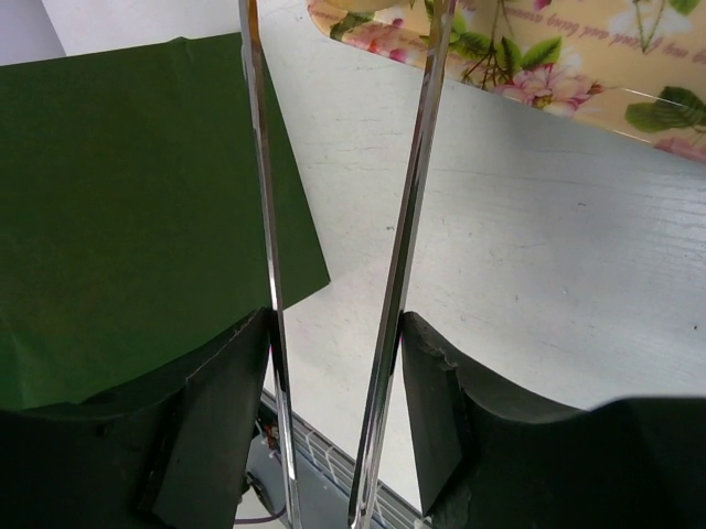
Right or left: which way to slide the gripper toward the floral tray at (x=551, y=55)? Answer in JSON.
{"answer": "right"}

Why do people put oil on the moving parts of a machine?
Oil reduces friction, so the parts move smoothly and wear down more slowly.

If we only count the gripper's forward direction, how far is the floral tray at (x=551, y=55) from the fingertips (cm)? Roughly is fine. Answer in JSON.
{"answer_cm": 10}

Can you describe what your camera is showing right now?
My two gripper fingers are held over a worn white surface, with a dark green sheet on the left and part of a floral-patterned item at the top right.

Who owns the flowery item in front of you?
I can't tell from the image.

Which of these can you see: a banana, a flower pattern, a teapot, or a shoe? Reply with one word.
Flowers

